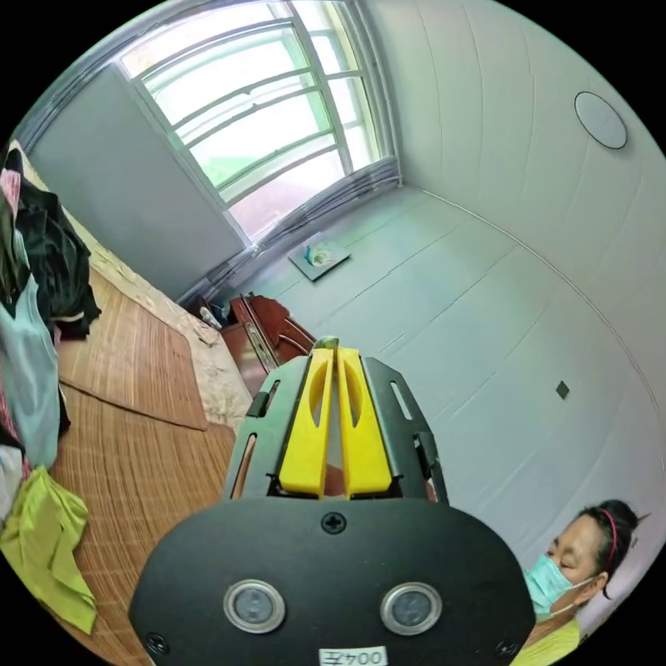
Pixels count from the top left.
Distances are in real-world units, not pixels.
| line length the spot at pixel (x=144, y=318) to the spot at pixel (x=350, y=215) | 292 cm |
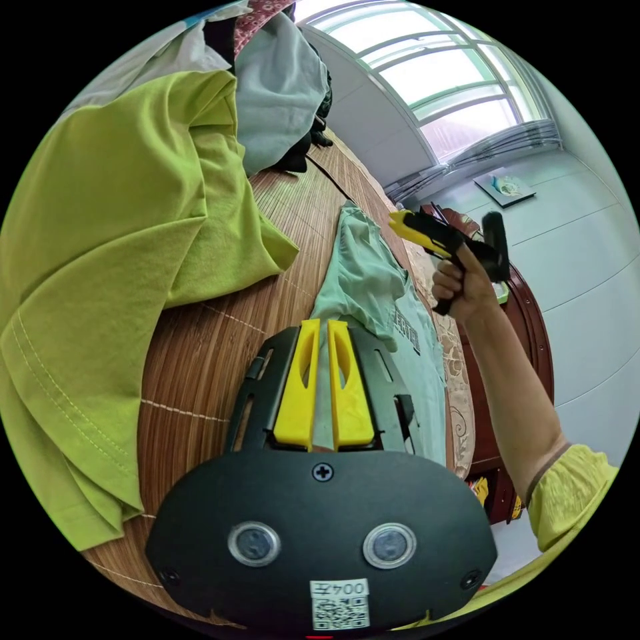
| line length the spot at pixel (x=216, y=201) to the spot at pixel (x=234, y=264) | 6 cm |
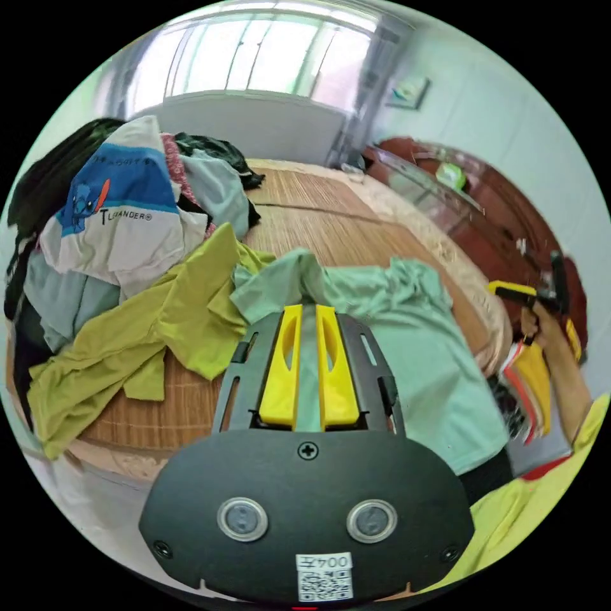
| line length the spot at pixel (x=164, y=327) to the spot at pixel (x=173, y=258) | 17 cm |
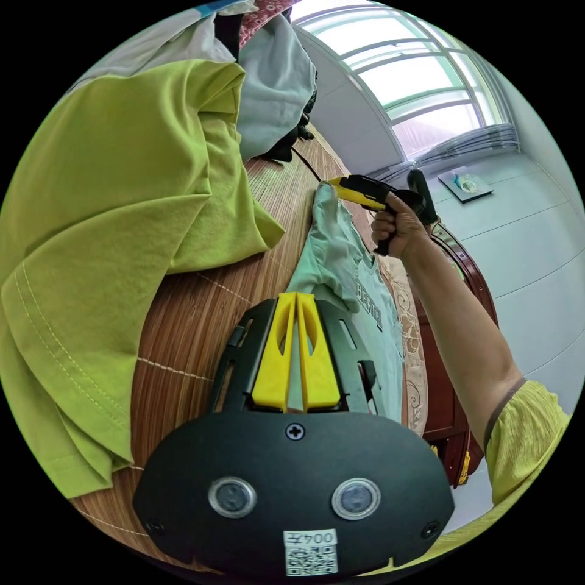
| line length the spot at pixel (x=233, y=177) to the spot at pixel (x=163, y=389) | 19 cm |
